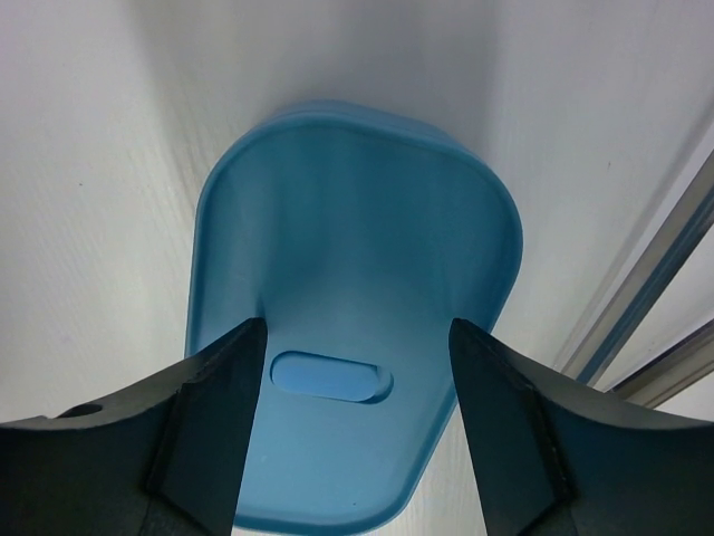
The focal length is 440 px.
- How far must the fingertips go to be at the blue lid in inches? Number only.
= 1.4
